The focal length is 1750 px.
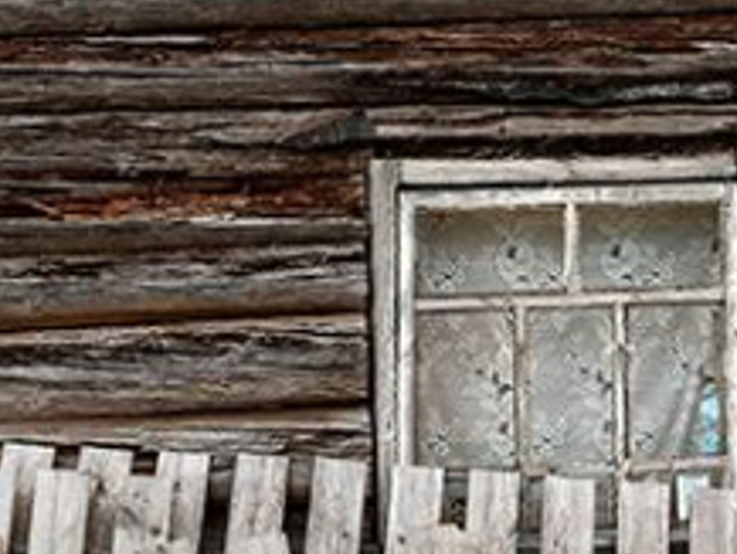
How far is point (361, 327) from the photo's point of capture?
18.5 feet

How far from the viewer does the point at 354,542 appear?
5.26m

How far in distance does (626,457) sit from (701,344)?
44cm

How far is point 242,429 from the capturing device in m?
5.72

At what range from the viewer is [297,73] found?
18.7ft

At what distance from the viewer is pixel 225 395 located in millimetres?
5711

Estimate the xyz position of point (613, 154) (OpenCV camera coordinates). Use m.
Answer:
(0.79, -0.39, 5.57)

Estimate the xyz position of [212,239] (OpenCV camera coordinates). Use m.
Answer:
(-0.49, -0.12, 5.73)

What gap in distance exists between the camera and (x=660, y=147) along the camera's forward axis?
219 inches

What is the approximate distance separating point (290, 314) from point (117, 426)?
2.20 ft

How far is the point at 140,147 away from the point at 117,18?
0.42 meters

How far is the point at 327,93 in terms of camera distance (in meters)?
5.68

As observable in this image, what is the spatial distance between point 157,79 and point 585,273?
151 centimetres

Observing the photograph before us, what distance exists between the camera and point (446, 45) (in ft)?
18.5

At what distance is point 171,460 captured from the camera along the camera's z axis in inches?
216

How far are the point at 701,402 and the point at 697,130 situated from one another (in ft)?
2.92

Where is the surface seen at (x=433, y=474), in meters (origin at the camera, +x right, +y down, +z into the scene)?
(0.20, 0.59, 5.24)

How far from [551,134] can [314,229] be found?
0.82 meters
